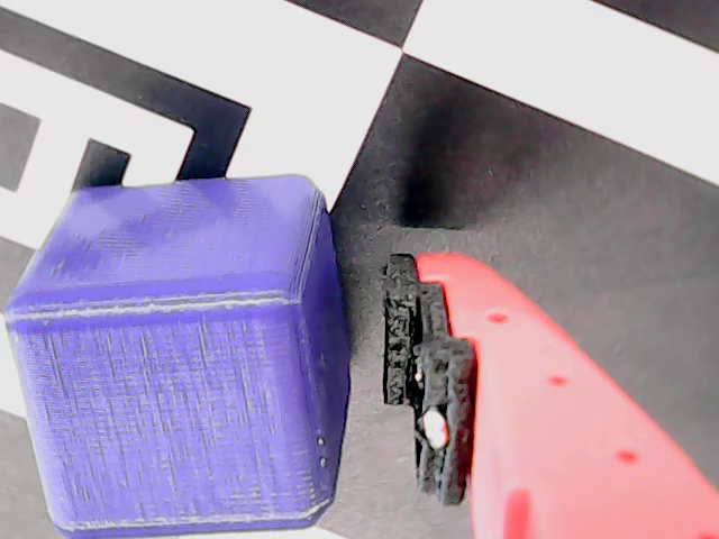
[request] Taking 50 millimetres as the threshold, is point column 556, row 182 beyond it from the camera?
[reply] Yes.
[request] distance camera point column 348, row 80
In millimetres, please.
[reply] About 94 millimetres.
[request] distance from camera to point column 489, row 142 in millimetres?
[reply] About 96 millimetres.
[request] So how far away from us is point column 357, row 183 in this picture in millimetres?
[reply] About 99 millimetres.
[request] Estimate the camera's range to point column 474, row 206. In millimetres, please.
[reply] About 99 millimetres.
[request] In this photo, does point column 534, row 137 lie less than 200 millimetres from the point the shot was taken from?
[reply] Yes.
[request] Let me know the depth of point column 510, row 165. In millimetres, please.
[reply] About 97 millimetres.
